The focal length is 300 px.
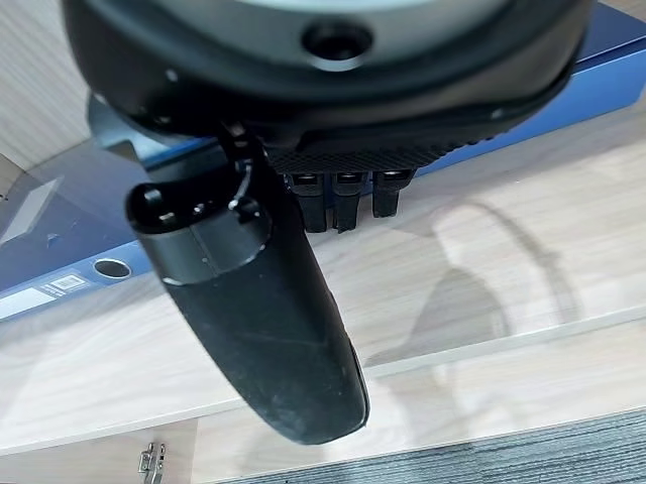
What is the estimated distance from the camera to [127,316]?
0.230 m

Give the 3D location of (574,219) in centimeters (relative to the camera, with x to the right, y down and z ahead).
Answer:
(12.3, -1.6, 14.8)

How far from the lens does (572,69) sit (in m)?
0.062

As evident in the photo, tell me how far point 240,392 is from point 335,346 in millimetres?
27

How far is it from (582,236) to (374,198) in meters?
0.100

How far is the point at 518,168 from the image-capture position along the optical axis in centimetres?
17.2

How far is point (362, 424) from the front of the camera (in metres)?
0.102

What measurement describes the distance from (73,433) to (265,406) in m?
0.199

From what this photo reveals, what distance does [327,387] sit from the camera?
82 millimetres

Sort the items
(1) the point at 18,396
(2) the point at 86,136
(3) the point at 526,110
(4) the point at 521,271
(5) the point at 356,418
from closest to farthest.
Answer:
(3) the point at 526,110 → (5) the point at 356,418 → (4) the point at 521,271 → (1) the point at 18,396 → (2) the point at 86,136

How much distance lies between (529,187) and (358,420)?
0.149 meters

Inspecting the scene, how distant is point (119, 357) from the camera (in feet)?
0.696

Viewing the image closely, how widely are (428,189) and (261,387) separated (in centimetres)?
15.6

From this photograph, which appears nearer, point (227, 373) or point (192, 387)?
point (227, 373)

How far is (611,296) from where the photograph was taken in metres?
0.126

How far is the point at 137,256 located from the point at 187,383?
10.5 centimetres

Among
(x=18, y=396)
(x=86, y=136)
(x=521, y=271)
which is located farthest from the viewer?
(x=86, y=136)

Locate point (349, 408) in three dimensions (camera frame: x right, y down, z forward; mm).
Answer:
(8, 47, 92)

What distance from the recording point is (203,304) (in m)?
0.060

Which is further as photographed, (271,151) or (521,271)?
(521,271)

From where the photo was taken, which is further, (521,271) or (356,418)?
(521,271)

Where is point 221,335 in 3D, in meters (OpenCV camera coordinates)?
(-0.022, 0.018, 0.065)

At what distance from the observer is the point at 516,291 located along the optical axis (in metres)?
0.140
